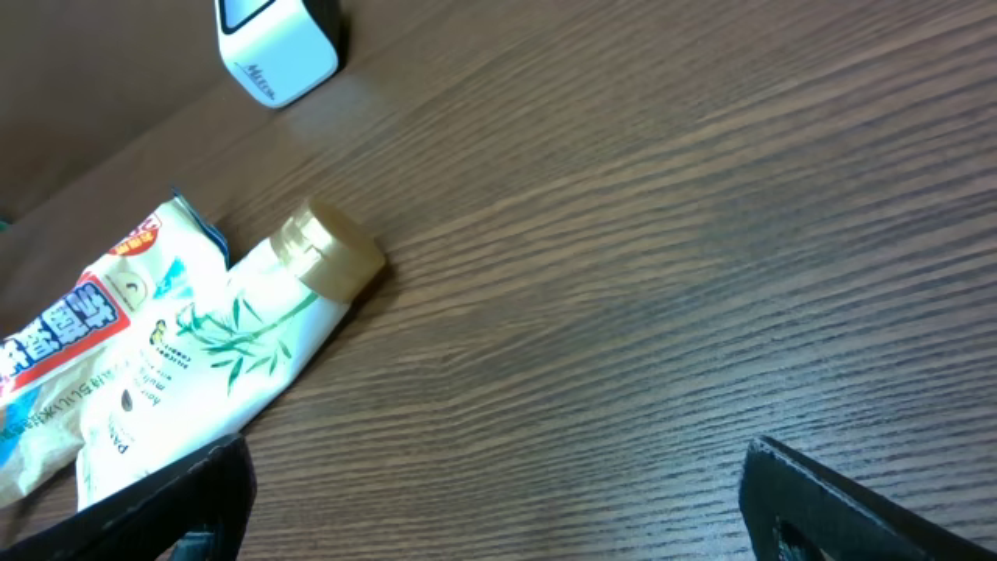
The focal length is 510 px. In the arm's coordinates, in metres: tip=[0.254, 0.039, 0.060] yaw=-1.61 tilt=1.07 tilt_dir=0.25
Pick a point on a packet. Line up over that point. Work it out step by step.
Packet: pixel (59, 365)
Spot straight below the gripper: (612, 515)
Gap right in the image ≈ -0.305 m
Gap up in the image ≈ 0.092 m
Image right, in the arm's axes = (cos(yaw), sin(yaw)) = (cos(-1.61), sin(-1.61)) = (-0.039, -0.999)
Image up, in the arm's axes = (-sin(yaw), cos(yaw)) = (0.999, -0.039)
Move = gap right * image right + gap up * image up = -0.305 * (-0.039, -0.999) + 0.092 * (0.999, -0.039) = (0.104, 0.301) m
Goal = tip + move = (0.254, 0.039) + (0.104, 0.301) = (0.358, 0.340) m
Length of the move = sqrt(0.104^2 + 0.301^2) = 0.318 m
Already lined up (within 0.02 m)? 0.318 >= 0.02, so no
